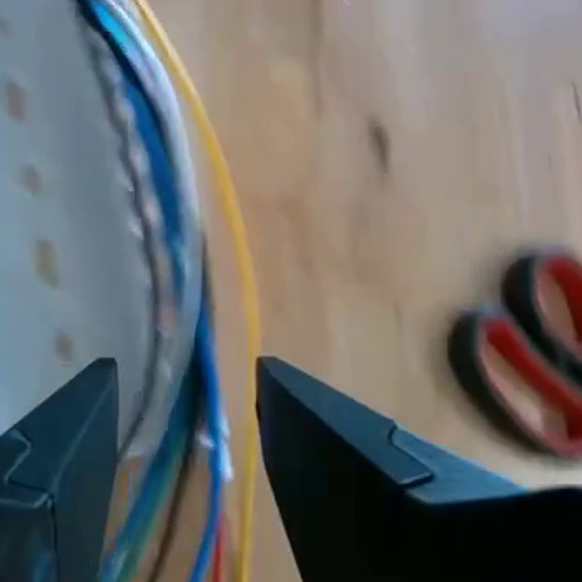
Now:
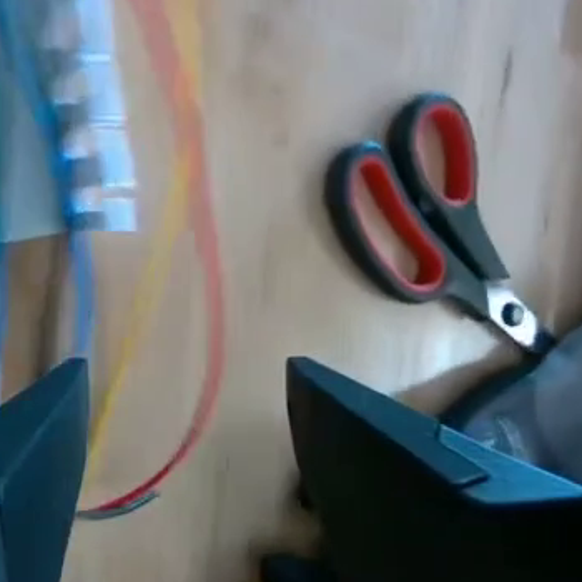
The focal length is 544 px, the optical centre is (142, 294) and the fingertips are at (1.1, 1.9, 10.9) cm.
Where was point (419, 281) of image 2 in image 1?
[572, 437]
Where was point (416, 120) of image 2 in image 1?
[533, 275]
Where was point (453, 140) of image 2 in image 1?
[575, 290]
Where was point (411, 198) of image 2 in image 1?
[547, 356]
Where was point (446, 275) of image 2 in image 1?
out of view
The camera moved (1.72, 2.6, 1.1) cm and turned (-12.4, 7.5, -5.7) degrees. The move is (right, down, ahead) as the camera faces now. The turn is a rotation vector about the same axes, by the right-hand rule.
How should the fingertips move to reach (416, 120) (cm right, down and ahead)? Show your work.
Same point in image 1: (533, 275)
Lens distortion: small
Corrected for the turn = (533, 275) rotated by (12.4, -7.5, 5.7) degrees = (447, 195)
Parallax in y = 195 - 120 = 75 px
Pixels from centre = 195 - 294 = -99 px
Depth = (focal length · move down - pixels from centre · move ahead) / parallax = (544 · 2.6 - (-99) · 1.1) / 75 = (1414.4 - (-108.9)) / 75 = 1523.3 / 75 = 20.3 cm
Right of the camera = (x - centre x) · depth / focal length = (416 - 142) · 20.3 / 544 = 10.2 cm
Down from the camera = (y - centre y) · depth / focal length = (120 - 294) · 20.3 / 544 = -6.5 cm
From the fingertips = (right, down, depth) - fingertips = (10.2, -6.5, 20.3) - (1.1, 1.9, 10.9) = (9.1, -8.4, 9.4) cm
Between the fingers? no
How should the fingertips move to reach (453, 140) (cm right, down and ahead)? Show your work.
Same point in image 1: (575, 290)
Lens distortion: small
Corrected for the turn = (575, 290) rotated by (12.4, -7.5, 5.7) degrees = (479, 213)
Parallax in y = 213 - 140 = 73 px
Pixels from centre = 213 - 294 = -81 px
Depth = (focal length · move down - pixels from centre · move ahead) / parallax = (544 · 2.6 - (-81) · 1.1) / 73 = (1414.4 - (-89.1)) / 73 = 1503.5 / 73 = 20.6 cm
Right of the camera = (x - centre x) · depth / focal length = (453 - 142) · 20.6 / 544 = 11.8 cm
Down from the camera = (y - centre y) · depth / focal length = (140 - 294) · 20.6 / 544 = -5.8 cm
From the fingertips = (right, down, depth) - fingertips = (11.8, -5.8, 20.6) - (1.1, 1.9, 10.9) = (10.7, -7.7, 9.7) cm
Between the fingers? no
